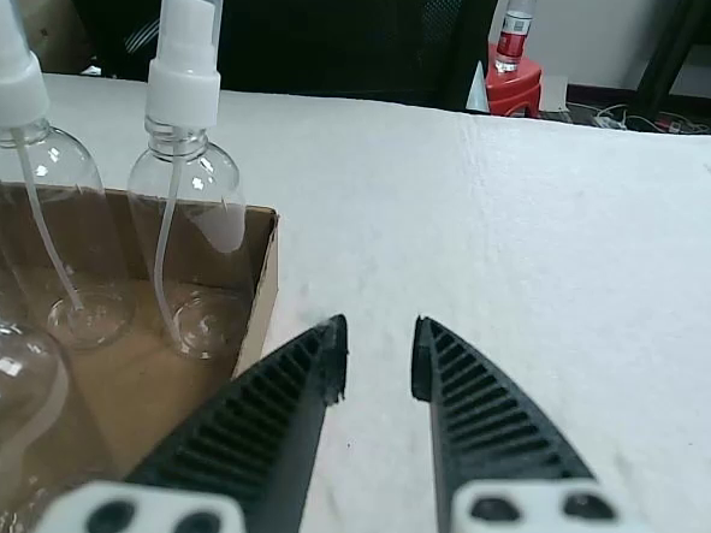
What's the depth to the surface at column 562, row 242, in cm? -> 41.2
need distance the surface at column 380, row 230 to the surface at column 183, row 36
(in cm) -> 23.2
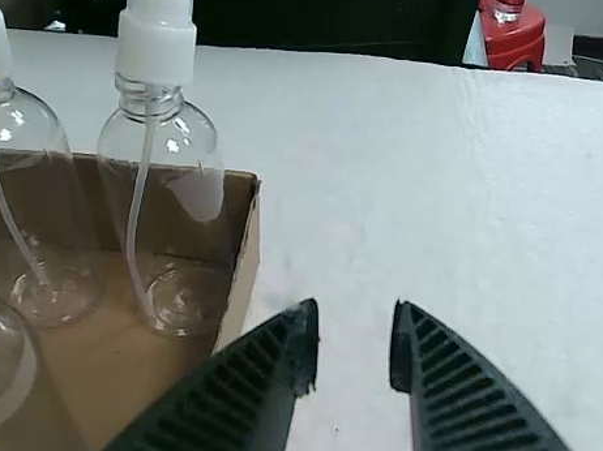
What's the depth to the surface at column 359, row 166, in cm? -> 42.8
need distance the surface at column 92, row 349 to the surface at column 137, row 256
(in cm) -> 6.4
